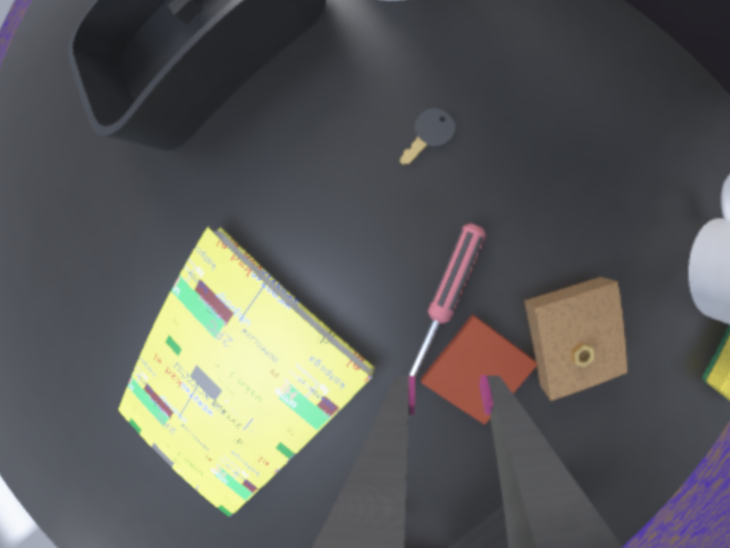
Prompt: What's nearer the camera in this picture, the tile near (472, 361) or the box near (575, 325)?
Response: The tile near (472, 361) and the box near (575, 325) differ in depth, and the closer of them is the box.

Prompt: Would you say the book near (236, 376) lies more than 16 centimeters from where the camera is? Write 1 for yes and 0 for no.
Response: 1

Prompt: Is it more than 11 centimeters from the camera to the key near (429, 132)? Write 1 for yes and 0 for no.
Response: 1

Prompt: Let me know the depth of the screwdriver near (452, 282). Use centimeters.
Response: The distance between the lens and the screwdriver near (452, 282) is 20.2 centimeters.

Prompt: dist the screwdriver near (452, 282) to the key near (429, 132) (centimeters)?
Response: The straight-line distance between the screwdriver near (452, 282) and the key near (429, 132) is 9.6 centimeters.

